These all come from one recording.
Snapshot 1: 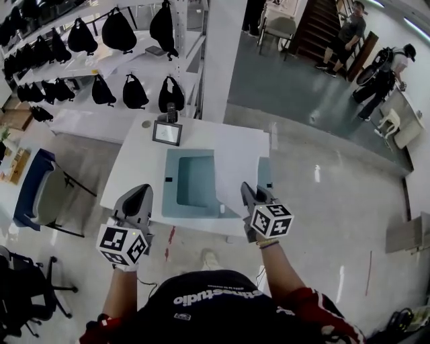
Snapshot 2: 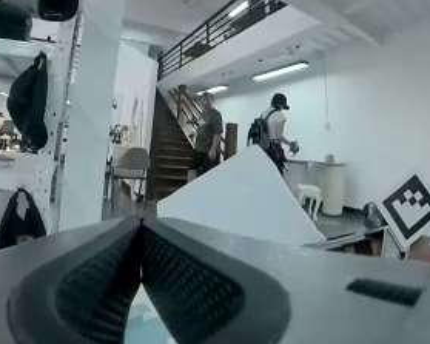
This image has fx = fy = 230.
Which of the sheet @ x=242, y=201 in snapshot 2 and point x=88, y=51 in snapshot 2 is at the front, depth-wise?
sheet @ x=242, y=201 in snapshot 2

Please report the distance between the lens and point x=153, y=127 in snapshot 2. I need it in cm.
331

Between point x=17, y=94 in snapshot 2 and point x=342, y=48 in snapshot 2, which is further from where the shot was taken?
point x=342, y=48 in snapshot 2

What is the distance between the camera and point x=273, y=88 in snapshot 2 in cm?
442

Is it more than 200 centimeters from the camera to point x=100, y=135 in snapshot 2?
no

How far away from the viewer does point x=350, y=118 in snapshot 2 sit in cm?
344

